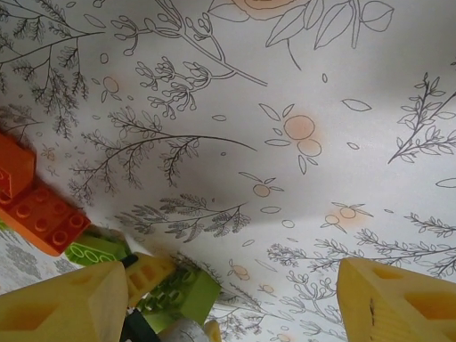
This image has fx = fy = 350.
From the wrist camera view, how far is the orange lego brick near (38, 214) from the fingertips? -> about 20.6 centimetres
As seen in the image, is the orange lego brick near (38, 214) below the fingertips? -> no
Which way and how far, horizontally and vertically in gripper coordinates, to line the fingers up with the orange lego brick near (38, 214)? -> left: 13.6 centimetres and down: 7.9 centimetres
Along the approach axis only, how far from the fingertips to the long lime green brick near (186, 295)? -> about 8.9 centimetres
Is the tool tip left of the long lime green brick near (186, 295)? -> no
